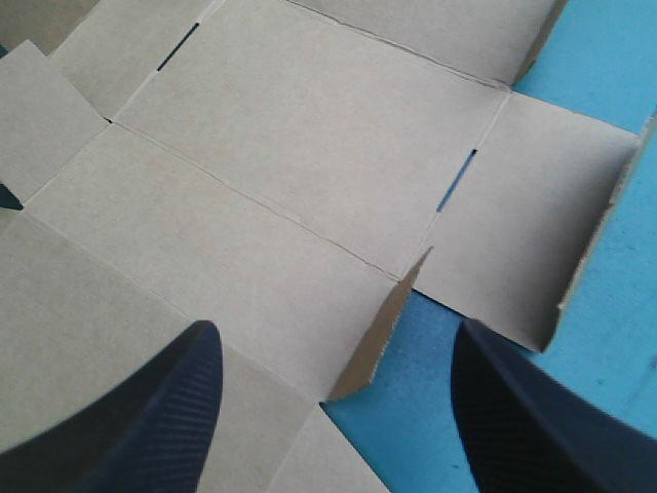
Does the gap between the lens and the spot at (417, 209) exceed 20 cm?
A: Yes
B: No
A
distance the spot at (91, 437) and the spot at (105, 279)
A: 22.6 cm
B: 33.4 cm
B
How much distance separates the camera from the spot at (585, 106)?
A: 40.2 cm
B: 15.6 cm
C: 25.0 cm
A
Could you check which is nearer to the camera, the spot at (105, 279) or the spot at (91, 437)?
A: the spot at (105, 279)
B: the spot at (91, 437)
B
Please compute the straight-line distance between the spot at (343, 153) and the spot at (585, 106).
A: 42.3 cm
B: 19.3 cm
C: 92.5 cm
B
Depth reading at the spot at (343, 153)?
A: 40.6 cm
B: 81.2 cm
A
